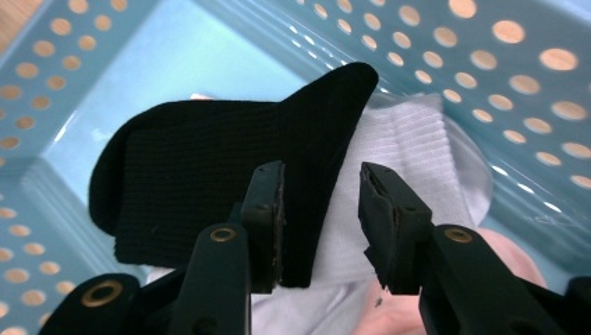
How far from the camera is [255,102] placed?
14.9 centimetres

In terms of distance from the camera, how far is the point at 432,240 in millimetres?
68

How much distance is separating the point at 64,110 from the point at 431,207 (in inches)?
8.52

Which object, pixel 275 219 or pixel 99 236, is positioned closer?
pixel 275 219

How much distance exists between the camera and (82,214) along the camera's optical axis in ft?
0.603

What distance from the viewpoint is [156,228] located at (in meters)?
0.147

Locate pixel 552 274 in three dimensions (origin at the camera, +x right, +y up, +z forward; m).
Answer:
(0.114, -0.048, 0.134)

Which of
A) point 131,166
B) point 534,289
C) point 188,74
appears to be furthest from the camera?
point 188,74

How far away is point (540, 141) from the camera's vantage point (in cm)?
11.5

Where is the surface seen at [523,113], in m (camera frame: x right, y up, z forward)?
(0.083, 0.019, 0.109)

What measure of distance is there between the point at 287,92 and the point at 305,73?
1.5 centimetres

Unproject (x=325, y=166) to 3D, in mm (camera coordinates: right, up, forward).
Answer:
(13, 0, 126)

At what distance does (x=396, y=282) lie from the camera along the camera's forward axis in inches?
2.95

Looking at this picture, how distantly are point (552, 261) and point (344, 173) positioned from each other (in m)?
0.101

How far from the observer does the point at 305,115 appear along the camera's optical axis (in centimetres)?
13.0

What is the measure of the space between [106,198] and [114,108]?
6.2 cm

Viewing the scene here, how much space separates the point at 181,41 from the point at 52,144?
0.108m

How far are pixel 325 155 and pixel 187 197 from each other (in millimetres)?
69

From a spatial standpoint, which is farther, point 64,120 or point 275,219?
point 64,120

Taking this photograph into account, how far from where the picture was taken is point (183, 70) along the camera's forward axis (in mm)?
183

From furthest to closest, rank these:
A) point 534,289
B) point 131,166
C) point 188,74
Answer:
1. point 188,74
2. point 131,166
3. point 534,289

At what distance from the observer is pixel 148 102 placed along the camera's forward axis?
7.28 inches

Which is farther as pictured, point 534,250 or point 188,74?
point 188,74
